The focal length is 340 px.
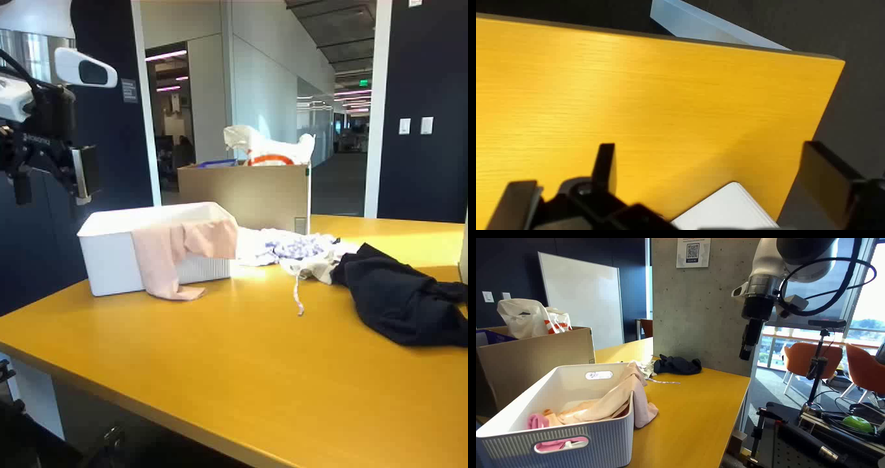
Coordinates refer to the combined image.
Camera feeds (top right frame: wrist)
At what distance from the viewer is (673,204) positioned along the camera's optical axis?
0.55 meters

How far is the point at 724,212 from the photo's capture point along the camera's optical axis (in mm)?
519

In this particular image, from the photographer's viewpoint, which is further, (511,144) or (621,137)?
(621,137)

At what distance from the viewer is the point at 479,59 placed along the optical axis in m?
0.36

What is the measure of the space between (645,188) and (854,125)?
1.56m

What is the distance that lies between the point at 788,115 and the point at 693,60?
186 millimetres

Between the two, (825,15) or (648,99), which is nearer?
(648,99)

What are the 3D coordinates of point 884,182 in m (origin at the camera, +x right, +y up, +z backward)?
(0.072, -0.024, -0.127)

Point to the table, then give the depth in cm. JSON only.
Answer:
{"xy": [538, 90], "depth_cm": 39.5}

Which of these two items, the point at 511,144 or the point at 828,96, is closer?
the point at 511,144

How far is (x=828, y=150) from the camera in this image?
6.02 inches

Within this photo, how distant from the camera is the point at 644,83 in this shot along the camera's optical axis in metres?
0.43

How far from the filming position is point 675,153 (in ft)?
1.65

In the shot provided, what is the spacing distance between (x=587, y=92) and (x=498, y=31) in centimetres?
12.0

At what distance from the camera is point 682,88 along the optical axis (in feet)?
1.50

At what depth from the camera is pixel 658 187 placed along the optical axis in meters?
0.52

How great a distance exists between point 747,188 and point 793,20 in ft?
3.41

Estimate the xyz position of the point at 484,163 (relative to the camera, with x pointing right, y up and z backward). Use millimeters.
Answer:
(-250, -62, -413)
